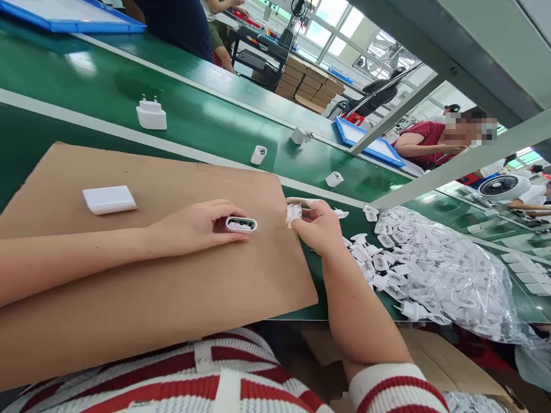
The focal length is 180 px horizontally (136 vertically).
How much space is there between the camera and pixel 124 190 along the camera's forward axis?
28.0 centimetres

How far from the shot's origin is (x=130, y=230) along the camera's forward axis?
0.212 meters

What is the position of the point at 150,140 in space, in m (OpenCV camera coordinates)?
(-0.250, -0.179, 0.394)

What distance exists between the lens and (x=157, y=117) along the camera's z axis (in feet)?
1.367

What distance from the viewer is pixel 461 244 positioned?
0.486m

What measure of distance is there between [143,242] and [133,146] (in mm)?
305

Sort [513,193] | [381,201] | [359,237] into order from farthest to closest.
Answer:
[513,193] → [381,201] → [359,237]

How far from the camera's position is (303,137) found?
649mm

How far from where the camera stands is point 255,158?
0.471 metres

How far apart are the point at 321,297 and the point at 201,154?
0.444 metres

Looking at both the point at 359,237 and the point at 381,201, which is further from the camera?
the point at 381,201

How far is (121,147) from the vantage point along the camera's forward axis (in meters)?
0.376

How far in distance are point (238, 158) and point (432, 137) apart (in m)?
1.343

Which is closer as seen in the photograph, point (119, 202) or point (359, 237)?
point (119, 202)

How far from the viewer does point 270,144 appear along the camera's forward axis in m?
0.591

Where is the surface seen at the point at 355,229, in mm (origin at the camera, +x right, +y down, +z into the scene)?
(234, 87, 497)

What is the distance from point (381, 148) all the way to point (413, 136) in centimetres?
20.8

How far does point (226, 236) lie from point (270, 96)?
1.004 m

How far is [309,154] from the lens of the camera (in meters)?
0.684

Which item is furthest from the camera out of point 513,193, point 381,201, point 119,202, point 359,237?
point 513,193

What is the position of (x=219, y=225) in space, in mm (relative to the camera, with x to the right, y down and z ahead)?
(-91, 43, 311)

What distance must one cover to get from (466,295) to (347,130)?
0.975 m

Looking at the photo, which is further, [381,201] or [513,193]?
[513,193]
